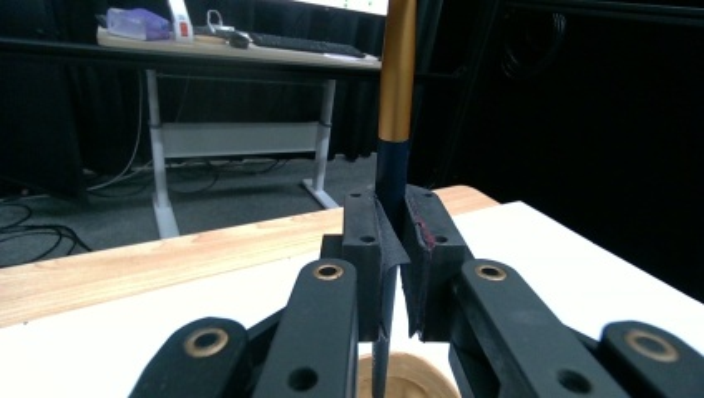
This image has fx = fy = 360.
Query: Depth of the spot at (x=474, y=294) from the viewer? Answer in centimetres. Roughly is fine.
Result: Approx. 7 cm.
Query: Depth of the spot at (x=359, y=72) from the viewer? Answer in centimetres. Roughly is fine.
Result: Approx. 117 cm.
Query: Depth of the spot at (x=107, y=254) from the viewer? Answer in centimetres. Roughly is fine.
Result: Approx. 35 cm.
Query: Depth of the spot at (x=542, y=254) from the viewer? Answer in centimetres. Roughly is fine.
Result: Approx. 44 cm.
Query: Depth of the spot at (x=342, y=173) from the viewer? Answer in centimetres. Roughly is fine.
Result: Approx. 230 cm.
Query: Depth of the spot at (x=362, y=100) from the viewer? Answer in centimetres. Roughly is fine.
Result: Approx. 219 cm.
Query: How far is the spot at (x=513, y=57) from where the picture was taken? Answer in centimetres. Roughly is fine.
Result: Approx. 132 cm.
